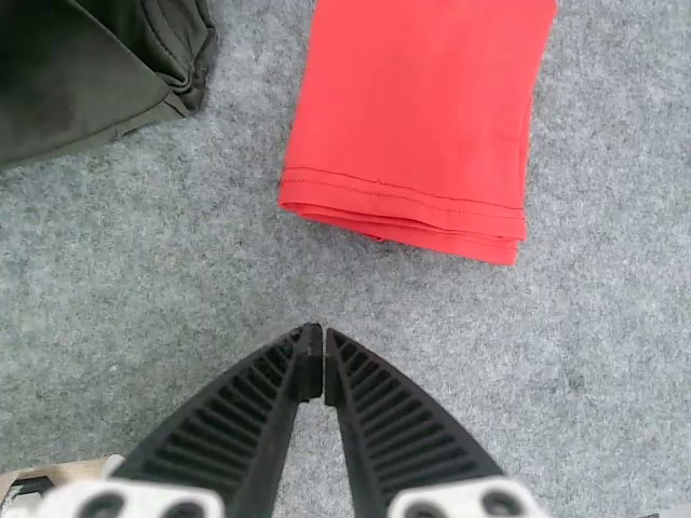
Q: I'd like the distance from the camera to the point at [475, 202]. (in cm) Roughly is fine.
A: 28 centimetres
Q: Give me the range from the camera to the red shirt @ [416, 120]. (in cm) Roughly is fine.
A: 26 centimetres
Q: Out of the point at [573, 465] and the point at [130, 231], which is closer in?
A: the point at [130, 231]
